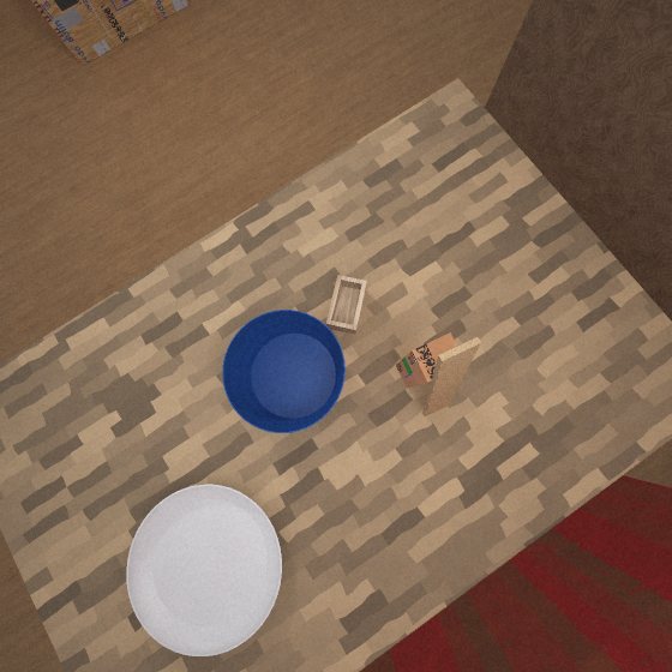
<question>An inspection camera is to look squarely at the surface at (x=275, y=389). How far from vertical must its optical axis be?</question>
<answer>Approx. 0 degrees</answer>
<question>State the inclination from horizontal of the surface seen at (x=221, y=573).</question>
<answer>Approx. 0 degrees</answer>
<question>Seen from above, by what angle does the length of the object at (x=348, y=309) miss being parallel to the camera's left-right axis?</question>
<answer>Approx. 77 degrees</answer>
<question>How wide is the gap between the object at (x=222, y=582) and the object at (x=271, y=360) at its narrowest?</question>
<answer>Approx. 10.7 cm</answer>
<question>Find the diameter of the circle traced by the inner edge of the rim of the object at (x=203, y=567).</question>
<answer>Approx. 21.1 cm</answer>
